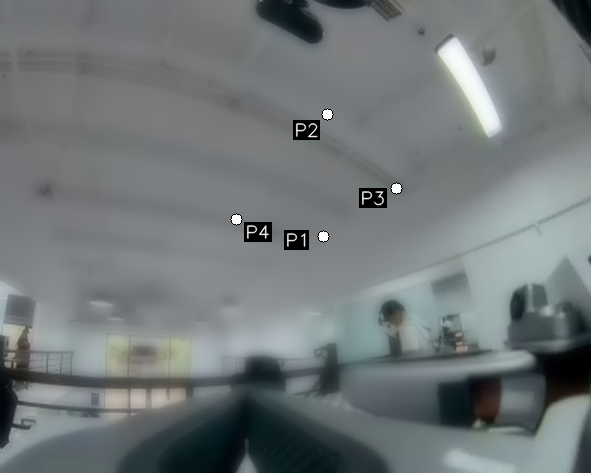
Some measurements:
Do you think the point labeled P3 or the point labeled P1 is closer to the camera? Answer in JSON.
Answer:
{"answer": "point labeled P3"}
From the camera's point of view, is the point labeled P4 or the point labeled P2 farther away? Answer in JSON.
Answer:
{"answer": "point labeled P4"}
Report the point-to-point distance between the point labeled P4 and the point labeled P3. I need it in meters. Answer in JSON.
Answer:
{"answer_m": 2.64}
